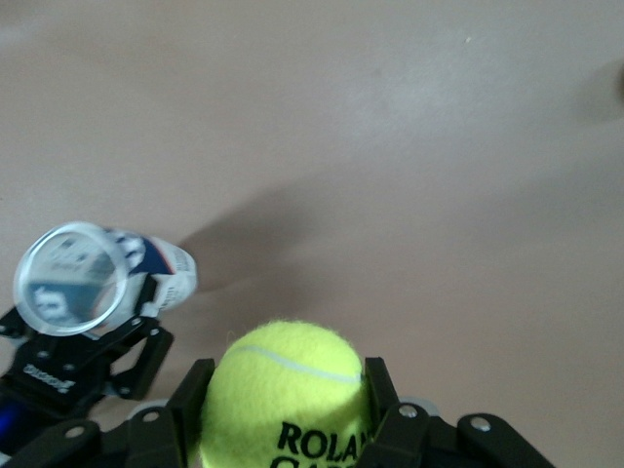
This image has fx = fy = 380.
(1) How far back is the tennis ball seen at (285, 396) relative to pixel (50, 442), as seen by the camera?
Solution: Approximately 1.0 in
(2) Say which is more distant from the camera: pixel (72, 387) or pixel (136, 83).
Solution: Pixel (136, 83)
(3) Next, the distance between pixel (356, 235) and the tennis ball seen at (285, 396).
Solution: Approximately 14.4 in
(4) i need the depth for pixel (356, 235)
Solution: Approximately 18.9 in
